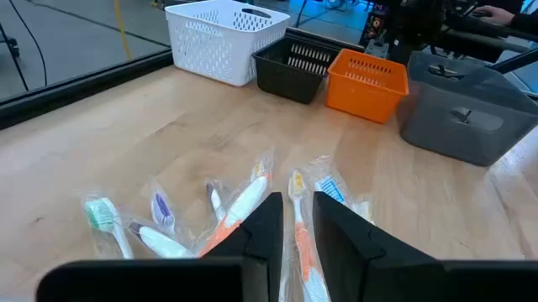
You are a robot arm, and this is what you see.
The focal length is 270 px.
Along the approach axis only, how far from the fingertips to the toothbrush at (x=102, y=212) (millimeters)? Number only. 68
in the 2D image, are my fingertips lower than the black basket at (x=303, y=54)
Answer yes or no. Yes
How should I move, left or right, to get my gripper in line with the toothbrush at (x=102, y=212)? left
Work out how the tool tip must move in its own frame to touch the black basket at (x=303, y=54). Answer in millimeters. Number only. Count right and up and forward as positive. [49, 56, 443]
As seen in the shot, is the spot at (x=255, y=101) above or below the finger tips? Above
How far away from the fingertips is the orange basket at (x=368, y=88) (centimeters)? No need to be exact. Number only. 31
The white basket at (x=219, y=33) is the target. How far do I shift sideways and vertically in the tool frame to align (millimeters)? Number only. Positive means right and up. [-82, 84]
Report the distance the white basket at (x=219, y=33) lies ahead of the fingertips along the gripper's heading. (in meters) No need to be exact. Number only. 0.31
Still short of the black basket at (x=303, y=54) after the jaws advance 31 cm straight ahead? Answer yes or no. Yes
